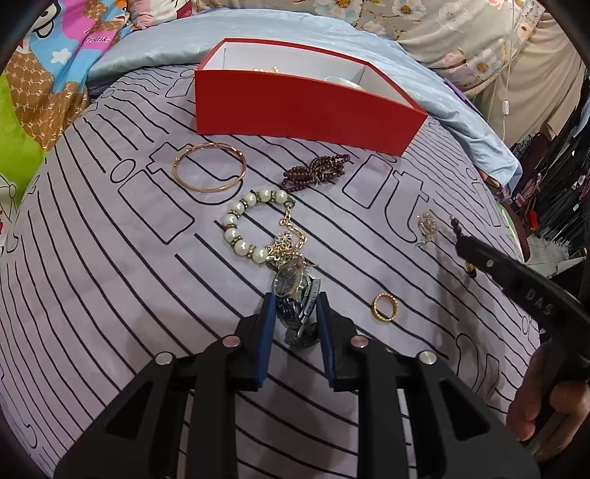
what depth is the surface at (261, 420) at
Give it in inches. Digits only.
3.7
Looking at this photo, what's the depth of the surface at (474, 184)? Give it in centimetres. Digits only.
25.6
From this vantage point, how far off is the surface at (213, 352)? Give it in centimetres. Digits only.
6.7
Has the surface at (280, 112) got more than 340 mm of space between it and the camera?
No.
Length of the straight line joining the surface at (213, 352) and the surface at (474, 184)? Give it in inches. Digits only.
14.7
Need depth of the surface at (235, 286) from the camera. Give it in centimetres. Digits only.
13.1
